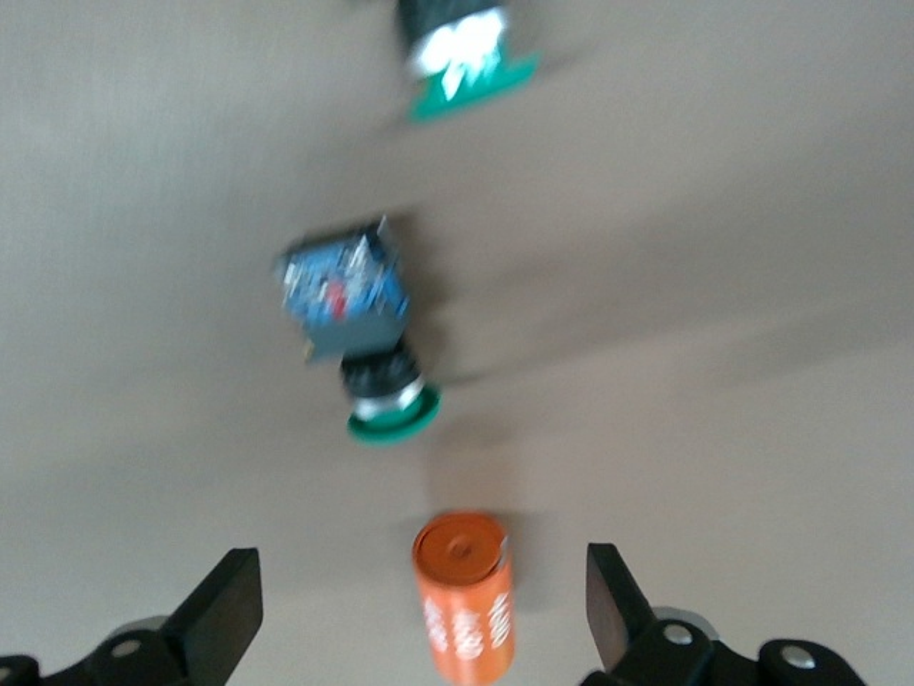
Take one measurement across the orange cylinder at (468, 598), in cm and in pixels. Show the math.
True size ≈ 4.2 cm
Opposite edges: (422, 601), (512, 596)
Size in the image = √((512 − 422)² + (601 − 596)²) = 90 px
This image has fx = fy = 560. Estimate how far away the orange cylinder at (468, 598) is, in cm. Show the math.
Depth = focal length × true size / size in the image = 560 × 4.2 / 90 = 26.1 cm
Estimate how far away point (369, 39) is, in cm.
16.9
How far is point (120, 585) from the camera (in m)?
0.322
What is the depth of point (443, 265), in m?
0.206
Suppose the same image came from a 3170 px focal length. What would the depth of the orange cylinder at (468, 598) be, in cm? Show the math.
Depth = focal length × true size / size in the image = 3170 × 4.2 / 90 = 147.9 cm
